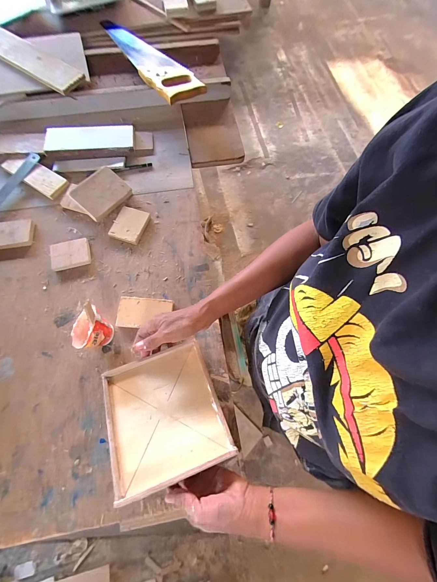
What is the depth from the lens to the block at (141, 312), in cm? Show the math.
Edge pixels: (118, 306), (172, 310)
Actual span across the view ≈ 10.0 cm
Span in the image = √((172 − 118)² + (310 − 306)²) = 54 px
Focal length ≈ 260 px
Depth = focal length × actual span / span in the image = 260 × 10.0 / 54 = 48.1 cm
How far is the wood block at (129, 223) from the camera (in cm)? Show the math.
Edge pixels: (137, 209), (121, 241)
Actual span across the view ≈ 7.6 cm
Span in the image = √((137 − 121)² + (241 − 209)²) = 36 px
Depth = focal length × actual span / span in the image = 260 × 7.6 / 36 = 54.9 cm
